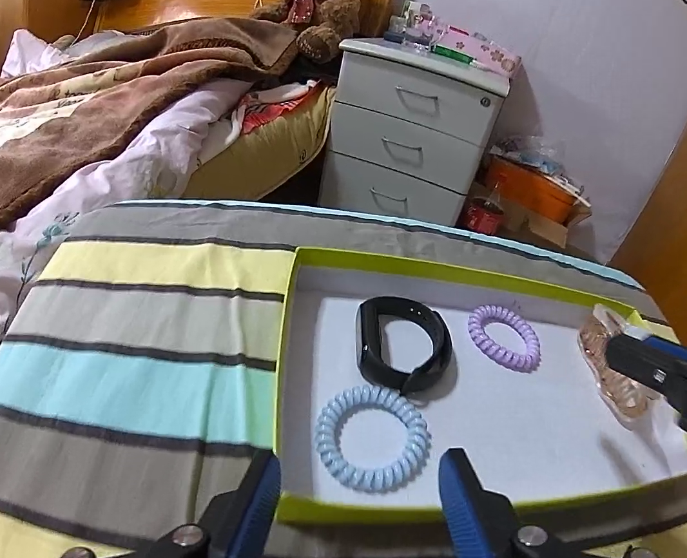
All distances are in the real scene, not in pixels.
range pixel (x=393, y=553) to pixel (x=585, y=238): 58.4 inches
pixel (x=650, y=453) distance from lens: 7.7 inches
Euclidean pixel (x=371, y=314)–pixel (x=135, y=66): 37.6 inches
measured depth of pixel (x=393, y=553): 5.4 inches
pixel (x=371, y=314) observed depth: 8.6 inches
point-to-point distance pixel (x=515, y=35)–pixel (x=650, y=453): 51.0 inches
